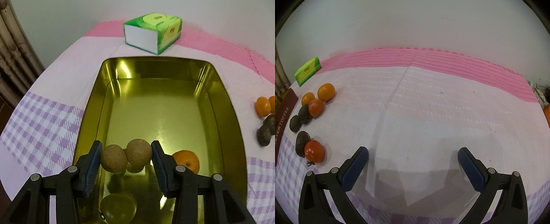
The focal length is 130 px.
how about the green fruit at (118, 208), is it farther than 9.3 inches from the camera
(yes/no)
No.
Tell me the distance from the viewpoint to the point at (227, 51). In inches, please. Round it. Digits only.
11
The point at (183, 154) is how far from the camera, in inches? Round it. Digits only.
5
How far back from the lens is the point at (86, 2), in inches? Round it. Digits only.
14
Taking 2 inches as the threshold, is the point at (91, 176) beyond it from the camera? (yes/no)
Yes.
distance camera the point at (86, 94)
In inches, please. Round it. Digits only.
8
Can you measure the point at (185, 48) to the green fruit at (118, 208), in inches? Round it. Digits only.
13
